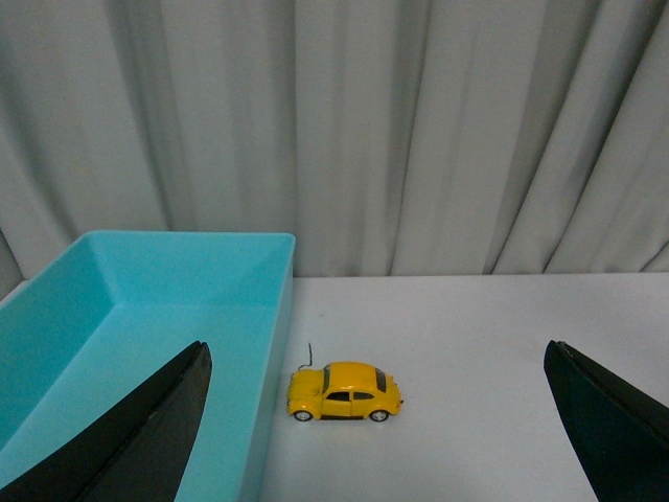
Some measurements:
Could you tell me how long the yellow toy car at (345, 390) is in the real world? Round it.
0.10 metres.
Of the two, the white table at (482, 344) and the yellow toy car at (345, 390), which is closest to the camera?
It's the yellow toy car.
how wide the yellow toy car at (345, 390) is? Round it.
It's about 0.05 metres across.
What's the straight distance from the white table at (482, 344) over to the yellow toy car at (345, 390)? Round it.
That's roughly 0.19 metres.
